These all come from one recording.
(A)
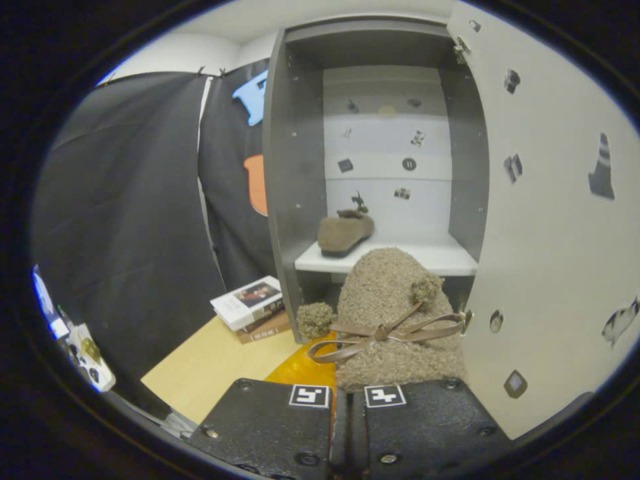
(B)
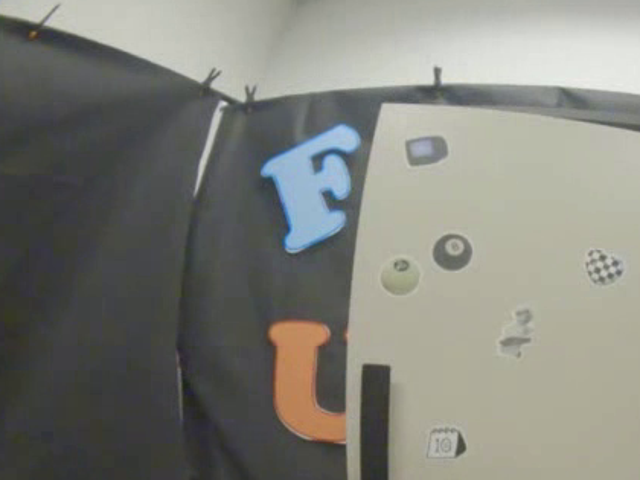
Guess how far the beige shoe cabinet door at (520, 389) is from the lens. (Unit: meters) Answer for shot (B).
0.484 m
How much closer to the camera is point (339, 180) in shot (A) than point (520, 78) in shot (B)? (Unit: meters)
0.686 m
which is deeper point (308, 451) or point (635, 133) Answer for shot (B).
point (308, 451)
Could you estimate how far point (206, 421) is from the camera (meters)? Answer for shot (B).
1.180 m
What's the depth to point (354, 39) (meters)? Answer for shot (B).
1.617 m
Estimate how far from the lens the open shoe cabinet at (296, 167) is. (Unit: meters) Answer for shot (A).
0.404 m
